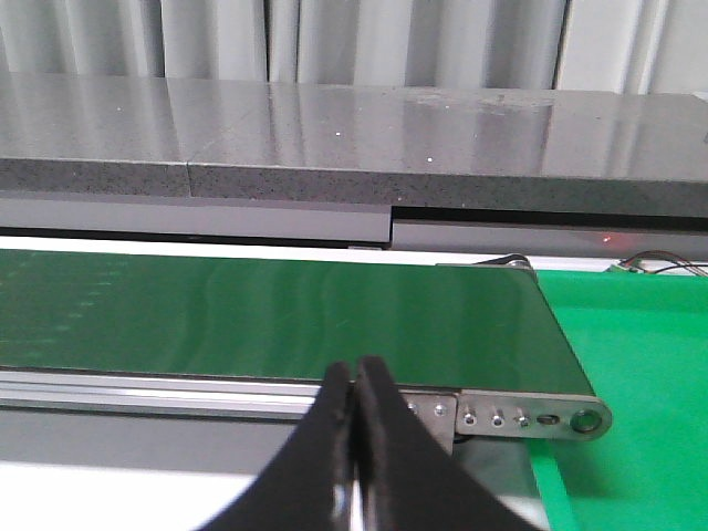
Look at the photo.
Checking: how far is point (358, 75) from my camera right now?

1.222 metres

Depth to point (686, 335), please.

0.472 metres

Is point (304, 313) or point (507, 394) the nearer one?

point (507, 394)

